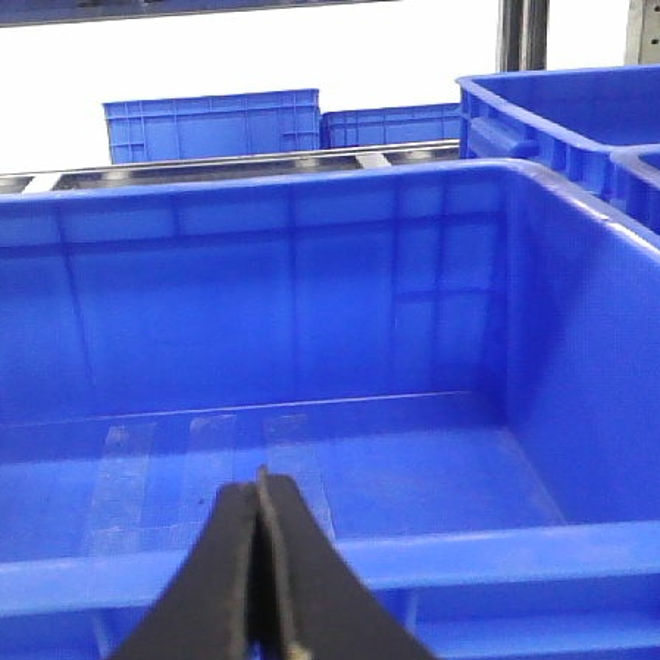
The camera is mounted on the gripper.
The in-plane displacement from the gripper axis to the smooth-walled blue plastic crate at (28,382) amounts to 14.4cm left and 12.3cm down.
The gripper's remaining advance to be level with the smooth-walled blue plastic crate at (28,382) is 33.7cm.
